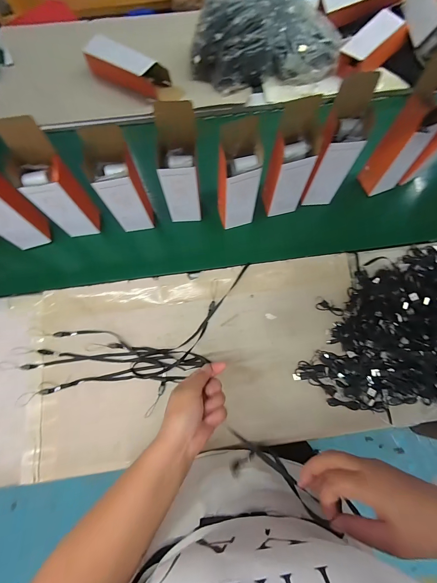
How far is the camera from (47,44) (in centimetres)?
72.6

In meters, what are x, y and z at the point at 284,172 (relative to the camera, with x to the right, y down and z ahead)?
(0.114, -0.203, 0.477)

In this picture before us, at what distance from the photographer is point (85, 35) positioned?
29.17 inches

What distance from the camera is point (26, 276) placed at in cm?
69.0

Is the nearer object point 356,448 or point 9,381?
point 9,381

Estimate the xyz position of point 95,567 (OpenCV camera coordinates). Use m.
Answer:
(-0.110, 0.248, 0.250)

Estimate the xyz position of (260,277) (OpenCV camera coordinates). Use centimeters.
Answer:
(8.7, -2.8, 57.5)

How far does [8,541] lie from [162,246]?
1430 millimetres

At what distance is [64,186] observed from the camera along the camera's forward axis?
1.564 ft

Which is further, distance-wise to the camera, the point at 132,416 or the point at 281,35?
the point at 281,35

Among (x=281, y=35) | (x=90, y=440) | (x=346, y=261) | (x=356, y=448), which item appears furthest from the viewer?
(x=356, y=448)

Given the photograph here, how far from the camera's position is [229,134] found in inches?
17.23

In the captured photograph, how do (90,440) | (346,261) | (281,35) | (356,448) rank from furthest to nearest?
1. (356,448)
2. (281,35)
3. (346,261)
4. (90,440)

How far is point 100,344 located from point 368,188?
0.665 meters

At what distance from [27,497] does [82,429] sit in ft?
3.426

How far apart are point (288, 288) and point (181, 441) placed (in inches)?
14.32

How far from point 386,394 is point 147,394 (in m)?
0.449

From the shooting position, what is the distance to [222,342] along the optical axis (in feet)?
1.827

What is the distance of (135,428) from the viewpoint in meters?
0.511

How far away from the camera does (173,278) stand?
576 mm

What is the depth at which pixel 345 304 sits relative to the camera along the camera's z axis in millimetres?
567

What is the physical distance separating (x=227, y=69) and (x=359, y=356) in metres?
0.697
